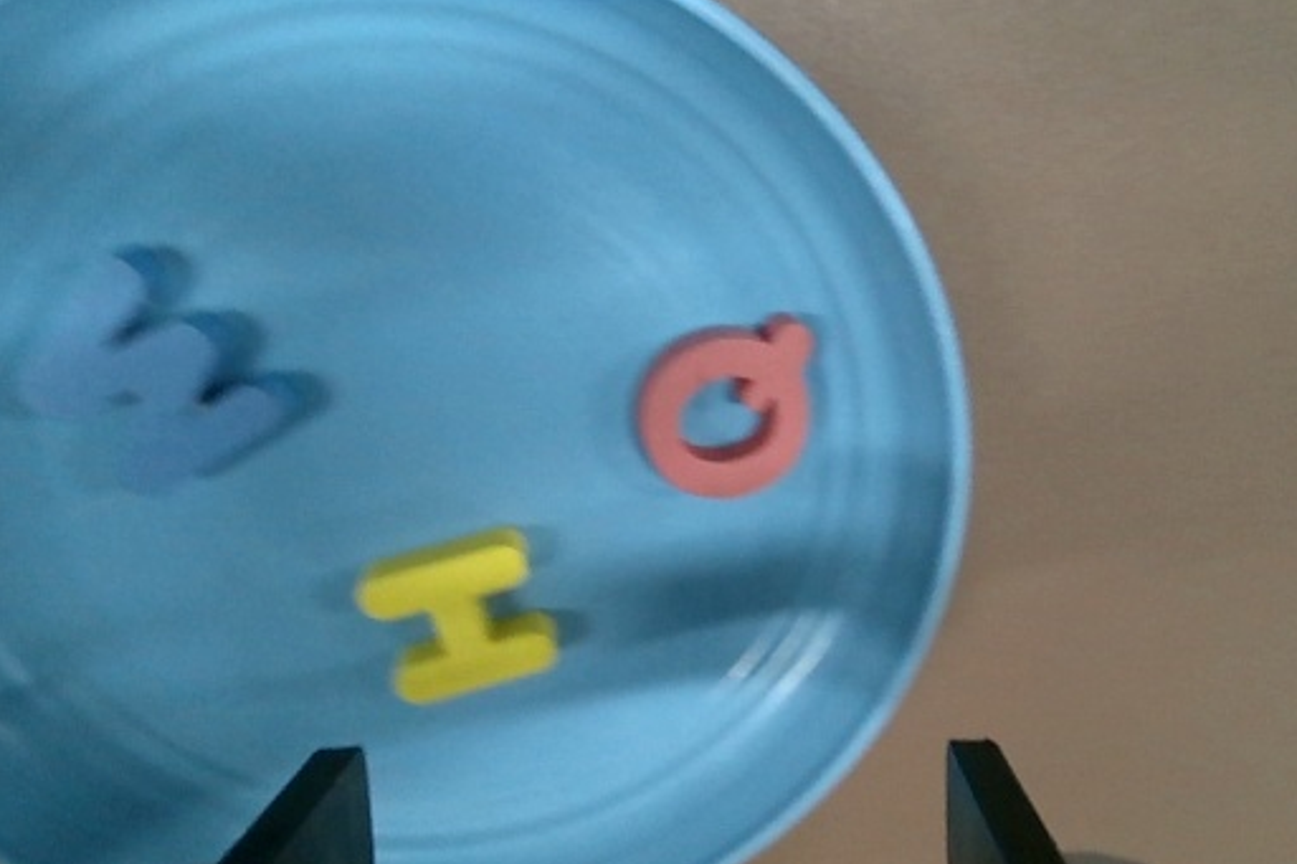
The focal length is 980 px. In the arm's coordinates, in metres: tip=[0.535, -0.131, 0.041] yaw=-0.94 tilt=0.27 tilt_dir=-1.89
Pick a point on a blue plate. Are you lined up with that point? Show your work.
Blue plate: pixel (434, 135)
Spot straight below the gripper: (638, 621)
Offset right in the image ~ -0.031 m
Offset up in the image ~ 0.098 m
Image right, in the arm's axes = (cos(yaw), sin(yaw)) = (cos(-0.94), sin(-0.94)) = (0.590, -0.808)
Image up, in the arm's axes = (-sin(yaw), cos(yaw)) = (0.808, 0.590)
Move = offset right * image right + offset up * image up = -0.031 * (0.590, -0.808) + 0.098 * (0.808, 0.590) = (0.061, 0.083) m
New position = tip + move = (0.535, -0.131) + (0.061, 0.083) = (0.596, -0.048) m
Length of the move = sqrt(0.061**2 + 0.083**2) = 0.103 m
Lined up (within 0.02 m)? 0.103 >= 0.02, so no
